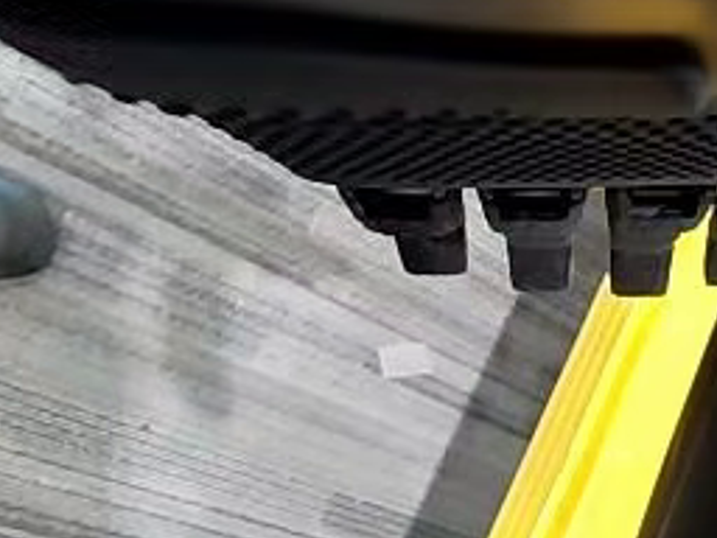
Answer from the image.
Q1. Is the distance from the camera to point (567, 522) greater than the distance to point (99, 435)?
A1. No.

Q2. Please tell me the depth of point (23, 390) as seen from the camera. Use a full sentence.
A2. From where the picture was taken, point (23, 390) is about 629 mm away.

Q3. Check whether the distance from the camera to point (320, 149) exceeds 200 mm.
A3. No.

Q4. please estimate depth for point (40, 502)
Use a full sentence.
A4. Point (40, 502) is at a depth of 636 mm.

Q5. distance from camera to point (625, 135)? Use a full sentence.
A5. From the look of it, point (625, 135) is 83 mm from the camera.

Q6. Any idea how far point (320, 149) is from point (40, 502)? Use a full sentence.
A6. The Euclidean distance from point (320, 149) to point (40, 502) measures 597 mm.

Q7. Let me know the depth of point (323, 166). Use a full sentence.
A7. In this image, the depth of point (323, 166) is roughly 105 mm.

